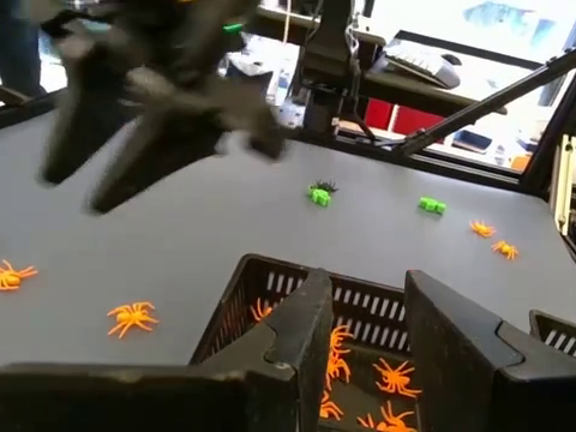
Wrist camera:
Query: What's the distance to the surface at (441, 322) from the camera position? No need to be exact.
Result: About 73 millimetres from the camera.
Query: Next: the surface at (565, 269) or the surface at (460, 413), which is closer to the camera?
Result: The surface at (460, 413) is the nearer one.
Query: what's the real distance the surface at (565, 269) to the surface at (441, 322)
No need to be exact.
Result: Estimated: 469 millimetres.
